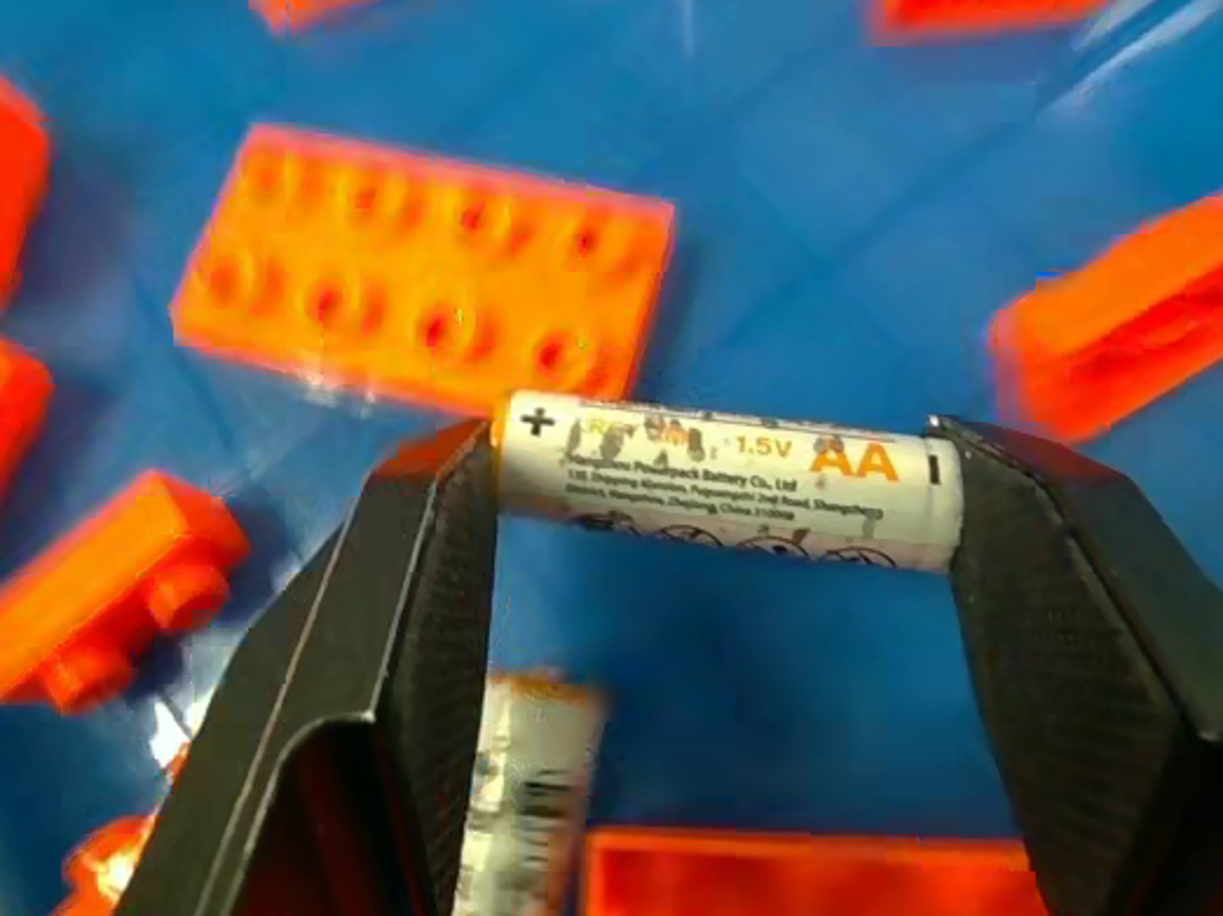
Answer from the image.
The true length of the silver AA battery at [727, 481], not its pixel size, is 48 millimeters.
Measured across, the silver AA battery at [727, 481] comes to 14 millimeters.
The silver AA battery at [727, 481] has a depth from the camera of 96 millimeters.
